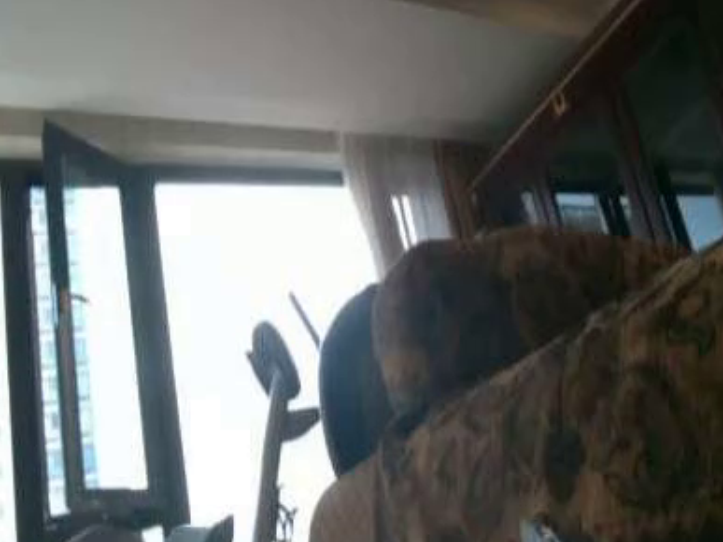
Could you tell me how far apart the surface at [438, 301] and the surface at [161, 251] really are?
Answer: Approx. 2.45 m
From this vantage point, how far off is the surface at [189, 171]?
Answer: Approx. 3.37 m
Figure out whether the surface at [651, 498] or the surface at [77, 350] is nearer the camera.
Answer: The surface at [651, 498]
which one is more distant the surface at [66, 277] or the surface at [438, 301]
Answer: The surface at [66, 277]
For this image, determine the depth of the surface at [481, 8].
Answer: Approx. 2.90 m
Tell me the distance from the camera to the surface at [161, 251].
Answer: Approx. 3.18 m
